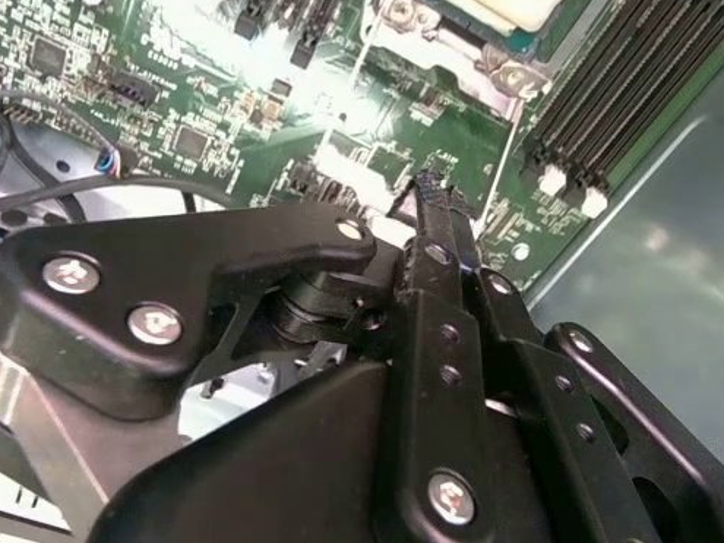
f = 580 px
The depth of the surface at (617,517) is 7 centimeters.
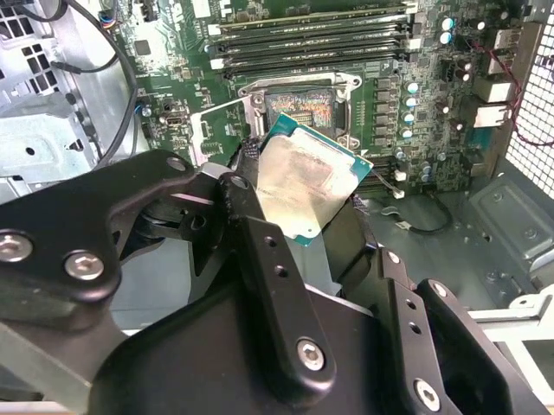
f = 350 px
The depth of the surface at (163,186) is 9 centimeters.
